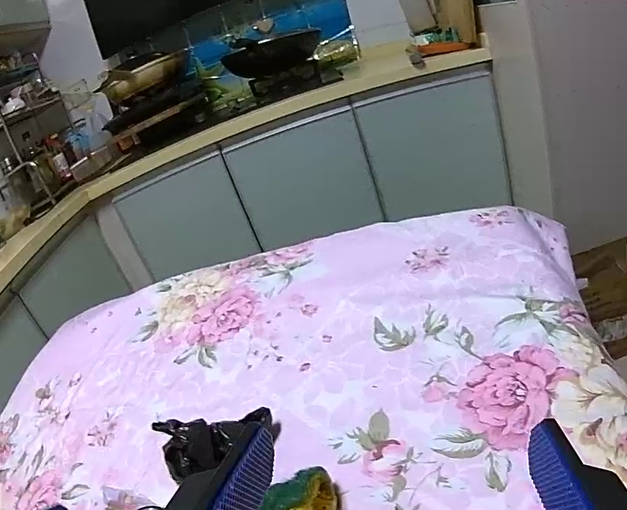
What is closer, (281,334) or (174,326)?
(281,334)

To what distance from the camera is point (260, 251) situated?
132.4 cm

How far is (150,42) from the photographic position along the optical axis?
152.7 cm

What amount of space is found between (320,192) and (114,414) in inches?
36.95

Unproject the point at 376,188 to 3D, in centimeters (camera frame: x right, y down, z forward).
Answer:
(17.0, -18.6, 124.2)

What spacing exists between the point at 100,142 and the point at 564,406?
1.75 meters

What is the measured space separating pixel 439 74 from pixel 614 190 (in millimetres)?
540

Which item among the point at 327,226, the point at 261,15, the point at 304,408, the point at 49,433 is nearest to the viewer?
the point at 304,408

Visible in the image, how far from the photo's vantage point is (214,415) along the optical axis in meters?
0.34

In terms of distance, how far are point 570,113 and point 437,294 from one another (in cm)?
76.3

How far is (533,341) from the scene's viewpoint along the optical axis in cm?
27.9

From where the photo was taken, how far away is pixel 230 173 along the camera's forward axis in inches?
47.94

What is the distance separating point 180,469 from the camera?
0.27 m

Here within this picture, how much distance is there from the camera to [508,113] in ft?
3.52

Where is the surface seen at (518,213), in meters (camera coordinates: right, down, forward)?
(0.217, -0.049, 0.450)

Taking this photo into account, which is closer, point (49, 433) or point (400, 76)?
point (49, 433)

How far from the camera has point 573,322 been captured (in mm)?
285

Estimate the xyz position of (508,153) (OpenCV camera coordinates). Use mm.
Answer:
(535, -301, 1172)

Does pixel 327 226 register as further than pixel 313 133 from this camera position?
Yes

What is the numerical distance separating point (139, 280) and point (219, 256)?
286mm

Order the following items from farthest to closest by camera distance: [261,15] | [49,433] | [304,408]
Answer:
[261,15], [49,433], [304,408]

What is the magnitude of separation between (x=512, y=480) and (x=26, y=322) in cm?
99.5

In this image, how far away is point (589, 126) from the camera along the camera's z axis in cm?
86.9
